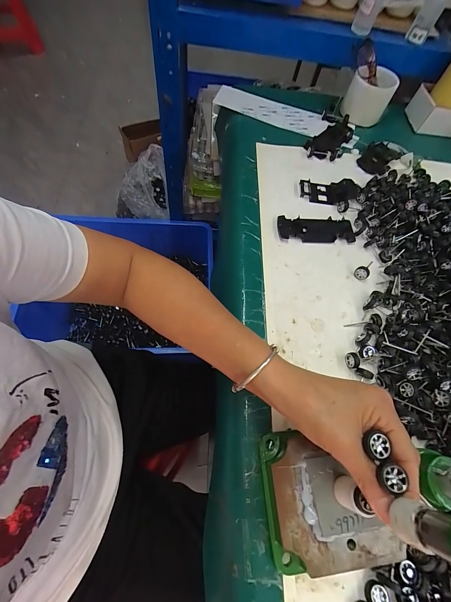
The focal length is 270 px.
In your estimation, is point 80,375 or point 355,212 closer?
point 80,375

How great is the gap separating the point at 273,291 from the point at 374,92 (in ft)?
1.527

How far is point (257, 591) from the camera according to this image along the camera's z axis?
0.814ft

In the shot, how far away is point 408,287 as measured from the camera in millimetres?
395

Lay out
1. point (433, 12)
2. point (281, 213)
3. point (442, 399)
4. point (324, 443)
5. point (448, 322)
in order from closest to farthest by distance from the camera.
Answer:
point (324, 443)
point (442, 399)
point (448, 322)
point (281, 213)
point (433, 12)

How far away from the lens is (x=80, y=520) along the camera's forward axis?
336mm

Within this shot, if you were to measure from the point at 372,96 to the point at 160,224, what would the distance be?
703 millimetres

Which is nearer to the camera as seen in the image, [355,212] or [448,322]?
[448,322]

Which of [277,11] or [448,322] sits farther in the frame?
[277,11]

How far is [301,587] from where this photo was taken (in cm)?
25.3

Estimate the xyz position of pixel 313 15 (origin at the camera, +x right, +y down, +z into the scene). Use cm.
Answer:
(17.6, -56.6, 53.8)

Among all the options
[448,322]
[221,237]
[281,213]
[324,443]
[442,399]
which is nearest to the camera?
[324,443]

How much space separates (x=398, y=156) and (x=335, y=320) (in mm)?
406

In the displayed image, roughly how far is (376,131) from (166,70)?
0.479 metres

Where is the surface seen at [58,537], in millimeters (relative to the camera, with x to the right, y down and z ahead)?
(-179, 254, 291)

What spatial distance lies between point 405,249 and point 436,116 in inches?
15.04

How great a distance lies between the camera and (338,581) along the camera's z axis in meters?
0.258

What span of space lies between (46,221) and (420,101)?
0.762m

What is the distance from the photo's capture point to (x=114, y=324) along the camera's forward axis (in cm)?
107.5

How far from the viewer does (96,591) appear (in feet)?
1.207

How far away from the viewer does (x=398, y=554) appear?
245 mm

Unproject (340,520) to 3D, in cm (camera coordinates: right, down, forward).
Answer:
(10.4, 19.8, 24.5)

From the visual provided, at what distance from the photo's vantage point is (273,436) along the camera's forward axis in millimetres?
300
